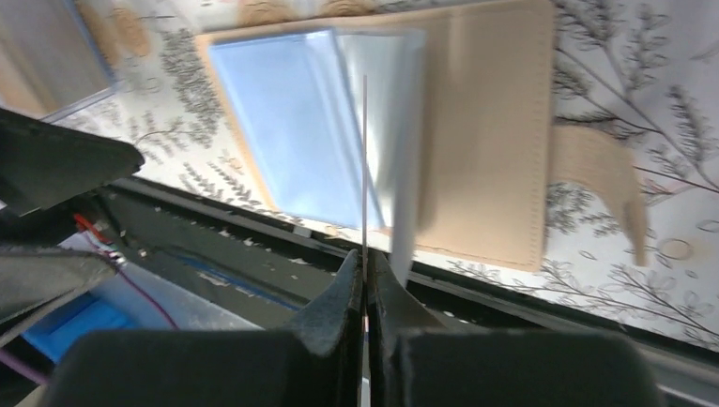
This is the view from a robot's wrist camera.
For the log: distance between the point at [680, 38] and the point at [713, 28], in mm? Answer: Roughly 6 millimetres in a straight line.
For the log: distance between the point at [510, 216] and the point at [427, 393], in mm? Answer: Roughly 144 millimetres in a straight line.
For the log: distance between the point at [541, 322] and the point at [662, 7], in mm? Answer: Roughly 142 millimetres in a straight line.
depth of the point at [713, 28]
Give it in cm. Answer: Maybe 9.8 centimetres.
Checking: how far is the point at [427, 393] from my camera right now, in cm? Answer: Around 3.1 centimetres.
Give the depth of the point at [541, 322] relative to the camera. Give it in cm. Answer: Close to 19.3 centimetres.
